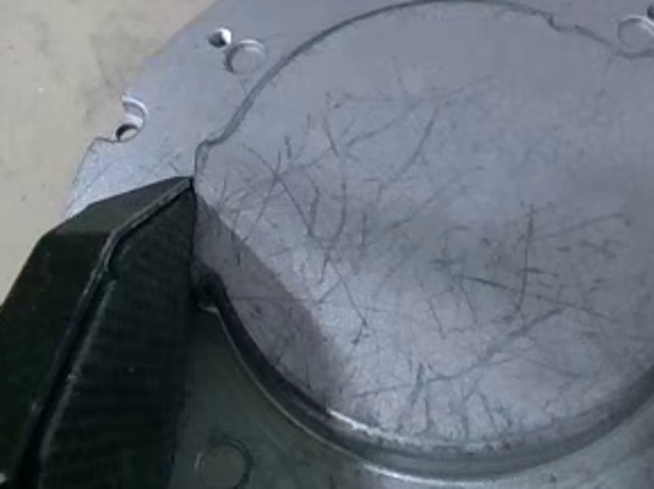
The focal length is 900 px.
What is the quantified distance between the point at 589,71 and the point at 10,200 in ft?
0.347

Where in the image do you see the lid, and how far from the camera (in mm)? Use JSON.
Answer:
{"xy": [458, 198], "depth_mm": 97}

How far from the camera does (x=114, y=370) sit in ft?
0.250

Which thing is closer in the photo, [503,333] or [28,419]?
[28,419]

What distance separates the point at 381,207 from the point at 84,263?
33 mm

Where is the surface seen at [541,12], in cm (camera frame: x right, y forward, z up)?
(2.7, 10.9, 2.9)

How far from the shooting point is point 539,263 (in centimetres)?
9.3

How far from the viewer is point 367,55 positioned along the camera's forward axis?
0.106 m

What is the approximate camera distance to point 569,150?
98 millimetres

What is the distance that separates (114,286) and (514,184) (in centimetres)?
4.4

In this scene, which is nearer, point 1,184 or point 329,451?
point 329,451

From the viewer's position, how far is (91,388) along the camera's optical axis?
71mm

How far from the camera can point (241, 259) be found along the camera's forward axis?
0.318 feet

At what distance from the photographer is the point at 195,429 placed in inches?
3.72

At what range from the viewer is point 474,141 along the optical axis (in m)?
0.100

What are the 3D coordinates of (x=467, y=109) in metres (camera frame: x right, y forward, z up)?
(0.016, 0.102, 0.016)

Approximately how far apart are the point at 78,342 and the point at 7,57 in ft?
0.409

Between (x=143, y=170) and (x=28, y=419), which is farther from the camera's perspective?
(x=143, y=170)
